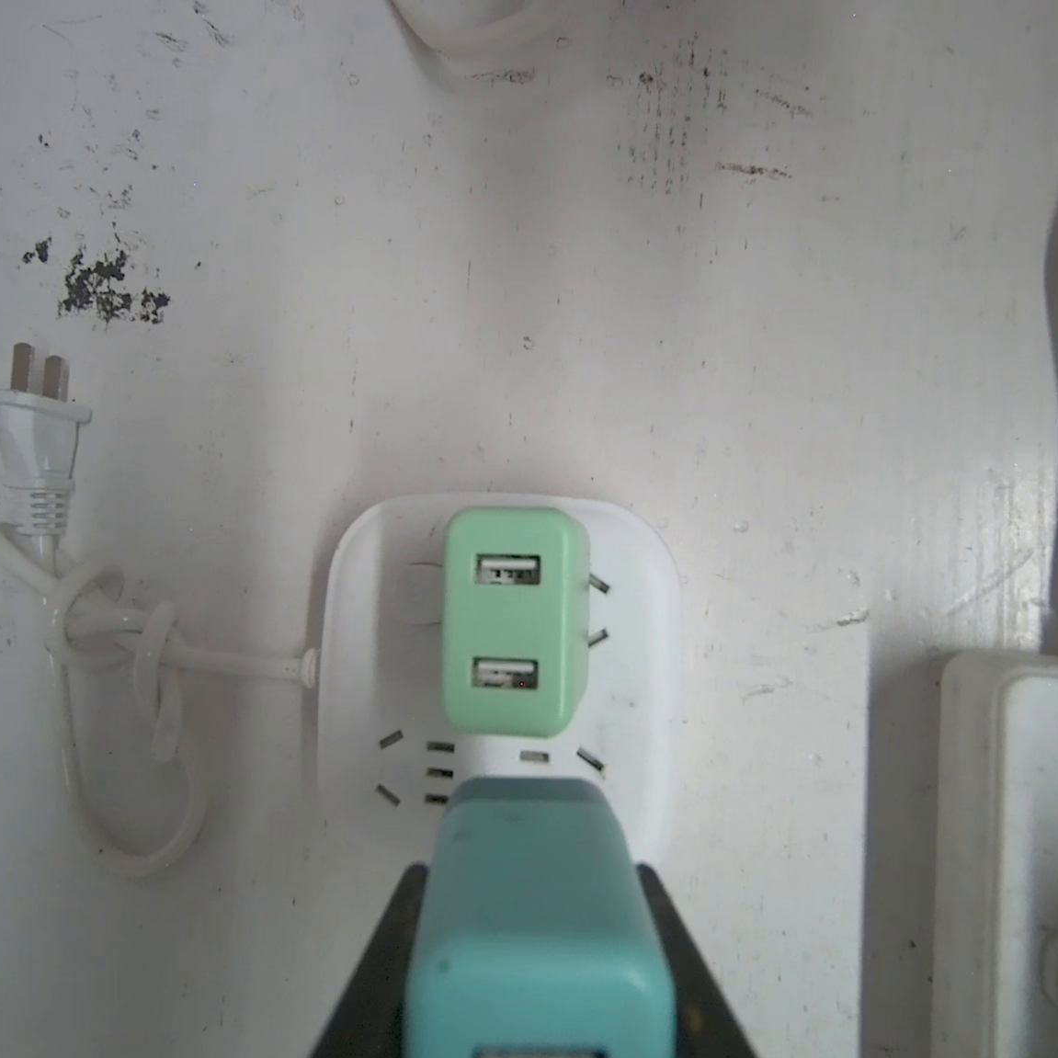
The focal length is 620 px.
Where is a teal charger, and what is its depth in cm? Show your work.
Location: (541, 982)
Endpoints: (415, 940), (658, 940)
Apparent span = 658 - 415 = 243 px
True span ~ 2.4 cm
Depth = focal length * true span / apparent span = 620 * 2.4 / 243 = 6.1 cm
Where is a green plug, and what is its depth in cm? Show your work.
Location: (517, 553)
Endpoints: (442, 620), (587, 623)
Apparent span = sqrt((587 - 442)**2 + (623 - 620)**2) = 145 px
True span ~ 2.8 cm
Depth = focal length * true span / apparent span = 620 * 2.8 / 145 = 12.0 cm
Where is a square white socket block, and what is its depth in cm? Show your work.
Location: (394, 760)
Endpoints: (320, 673), (678, 681)
Apparent span = sqrt((678 - 320)**2 + (681 - 673)**2) = 358 px
True span ~ 9.7 cm
Depth = focal length * true span / apparent span = 620 * 9.7 / 358 = 16.8 cm
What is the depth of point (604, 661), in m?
0.157
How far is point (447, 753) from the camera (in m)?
0.165
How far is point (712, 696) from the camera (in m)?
0.181
